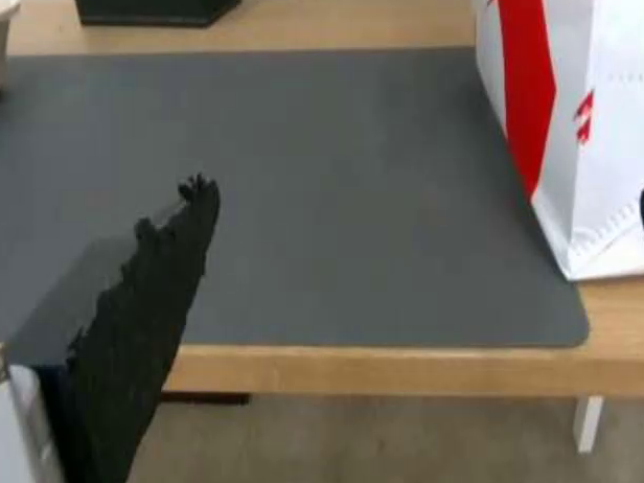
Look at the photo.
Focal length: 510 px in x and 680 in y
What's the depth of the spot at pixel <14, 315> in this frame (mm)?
337
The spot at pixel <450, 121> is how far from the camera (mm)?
459
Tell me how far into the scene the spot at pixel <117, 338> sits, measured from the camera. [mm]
86
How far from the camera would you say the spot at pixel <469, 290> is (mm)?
312
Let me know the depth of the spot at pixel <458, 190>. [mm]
384
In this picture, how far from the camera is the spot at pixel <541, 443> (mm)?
1155
